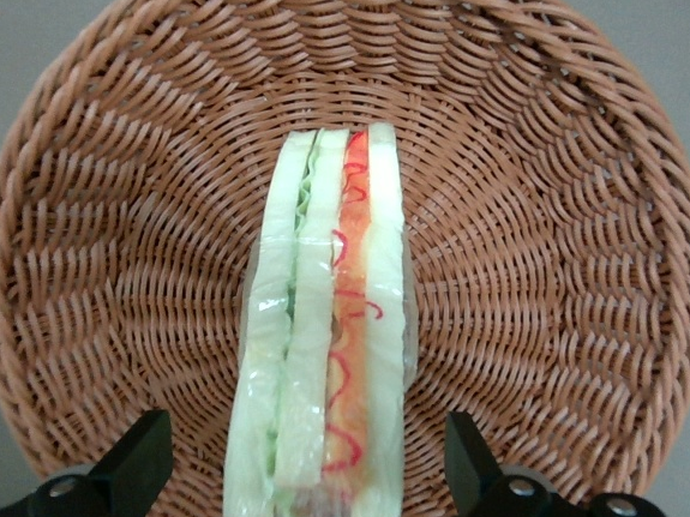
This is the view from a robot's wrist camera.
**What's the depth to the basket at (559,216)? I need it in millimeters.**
216

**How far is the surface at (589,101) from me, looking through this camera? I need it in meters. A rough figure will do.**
0.17

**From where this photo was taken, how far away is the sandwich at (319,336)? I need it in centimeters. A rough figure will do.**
14

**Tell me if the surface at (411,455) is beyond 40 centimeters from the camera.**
no

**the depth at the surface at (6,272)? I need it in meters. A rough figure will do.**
0.19

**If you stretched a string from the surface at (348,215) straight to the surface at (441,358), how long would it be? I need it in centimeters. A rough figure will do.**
10

